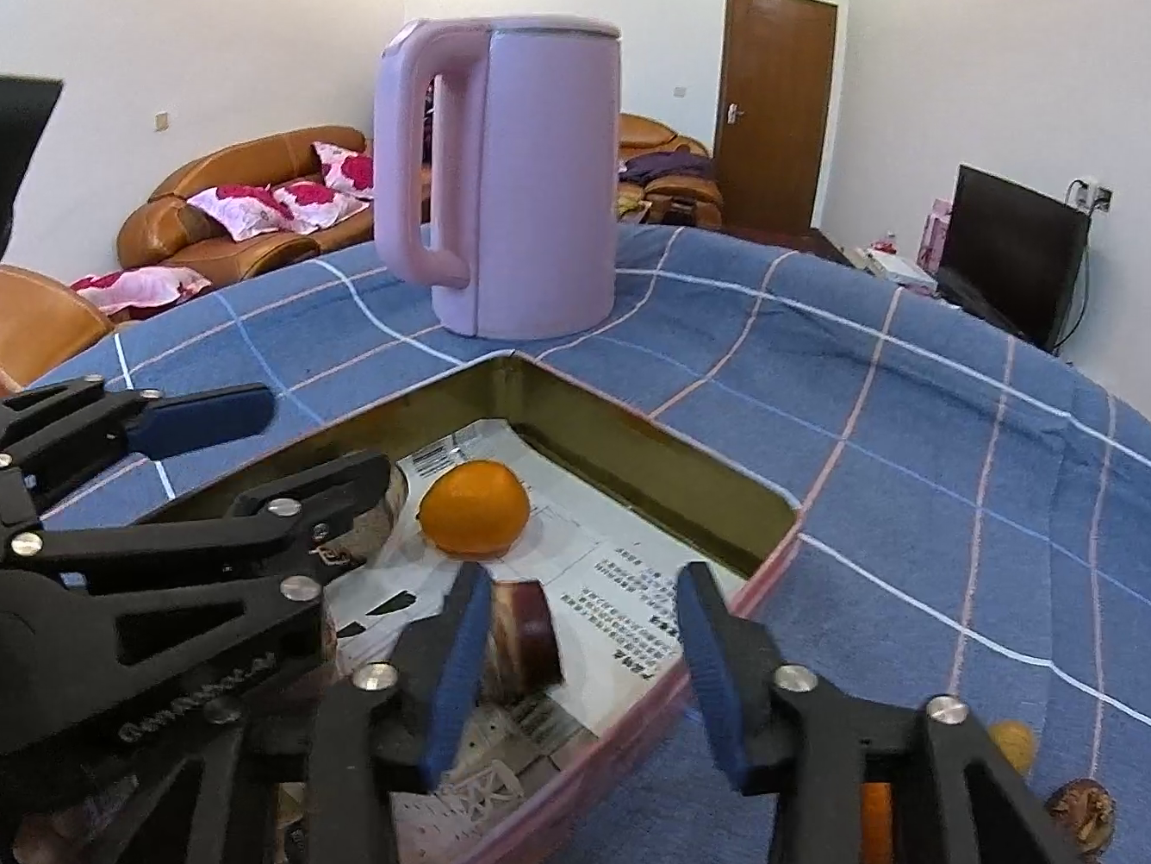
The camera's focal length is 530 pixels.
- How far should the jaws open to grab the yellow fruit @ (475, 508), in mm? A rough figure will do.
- Probably around 39 millimeters.
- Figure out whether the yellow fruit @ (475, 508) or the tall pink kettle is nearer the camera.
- It looks like the yellow fruit is nearer.
